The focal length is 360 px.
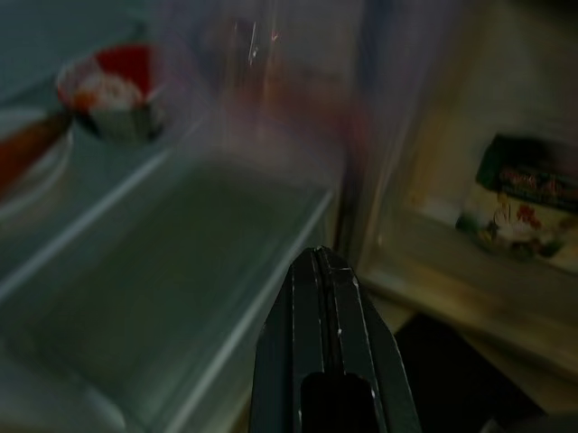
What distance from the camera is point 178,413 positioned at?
429 mm

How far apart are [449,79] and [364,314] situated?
0.417 meters

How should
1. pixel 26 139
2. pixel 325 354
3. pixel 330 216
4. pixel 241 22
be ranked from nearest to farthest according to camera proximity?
pixel 325 354 < pixel 26 139 < pixel 241 22 < pixel 330 216

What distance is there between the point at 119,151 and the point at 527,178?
465 mm

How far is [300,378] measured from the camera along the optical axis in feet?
0.219

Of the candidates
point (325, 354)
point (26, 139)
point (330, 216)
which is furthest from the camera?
point (330, 216)

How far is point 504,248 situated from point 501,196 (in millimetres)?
86

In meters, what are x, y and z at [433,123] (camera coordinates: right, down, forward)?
(0.182, -0.120, 0.462)

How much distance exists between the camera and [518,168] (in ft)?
1.446

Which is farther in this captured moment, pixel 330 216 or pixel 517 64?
pixel 330 216

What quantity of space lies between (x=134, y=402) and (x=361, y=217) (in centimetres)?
43.9

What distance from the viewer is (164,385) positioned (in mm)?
457

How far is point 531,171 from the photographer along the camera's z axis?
1.432 ft

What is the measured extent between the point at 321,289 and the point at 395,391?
27 mm

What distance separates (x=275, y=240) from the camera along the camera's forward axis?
0.589 m

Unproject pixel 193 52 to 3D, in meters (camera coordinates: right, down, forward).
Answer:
(-0.112, -0.193, 0.426)

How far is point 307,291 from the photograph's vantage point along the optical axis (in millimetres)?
84

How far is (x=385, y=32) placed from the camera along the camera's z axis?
0.424 m

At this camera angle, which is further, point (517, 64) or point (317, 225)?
point (317, 225)

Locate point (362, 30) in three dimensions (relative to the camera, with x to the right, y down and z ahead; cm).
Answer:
(8.6, -22.2, 43.1)

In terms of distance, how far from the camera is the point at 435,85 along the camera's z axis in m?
0.424

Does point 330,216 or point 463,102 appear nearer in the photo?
point 463,102

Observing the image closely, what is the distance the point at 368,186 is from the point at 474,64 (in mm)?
234
